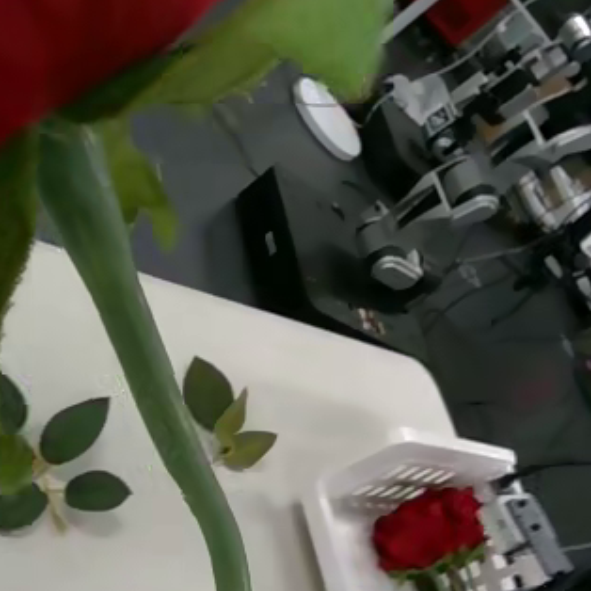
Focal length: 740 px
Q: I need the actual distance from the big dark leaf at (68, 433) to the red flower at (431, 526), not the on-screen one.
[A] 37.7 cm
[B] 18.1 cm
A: [A]
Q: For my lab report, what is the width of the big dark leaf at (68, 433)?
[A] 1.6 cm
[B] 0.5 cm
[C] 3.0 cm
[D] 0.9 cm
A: [C]
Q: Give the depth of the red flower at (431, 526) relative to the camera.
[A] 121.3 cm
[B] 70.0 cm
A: [B]
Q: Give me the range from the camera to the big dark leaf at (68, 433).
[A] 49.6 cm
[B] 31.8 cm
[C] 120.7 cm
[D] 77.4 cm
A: [A]
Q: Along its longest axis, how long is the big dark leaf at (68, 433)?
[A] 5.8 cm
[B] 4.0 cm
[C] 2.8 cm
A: [A]
